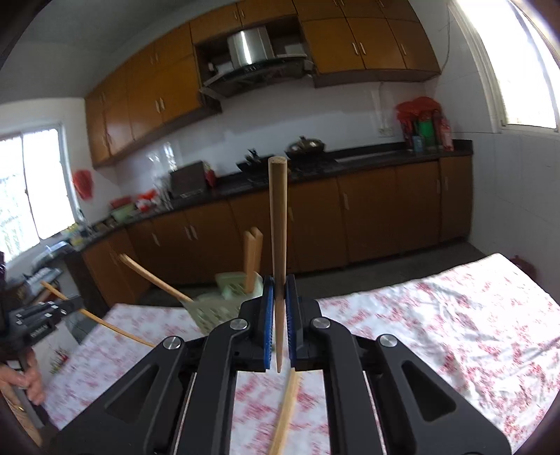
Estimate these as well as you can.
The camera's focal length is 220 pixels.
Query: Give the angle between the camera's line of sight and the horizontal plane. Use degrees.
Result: 18°.
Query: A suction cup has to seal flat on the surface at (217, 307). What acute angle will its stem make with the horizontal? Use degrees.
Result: 6°.
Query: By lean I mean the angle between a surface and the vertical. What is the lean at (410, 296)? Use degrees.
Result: 90°.
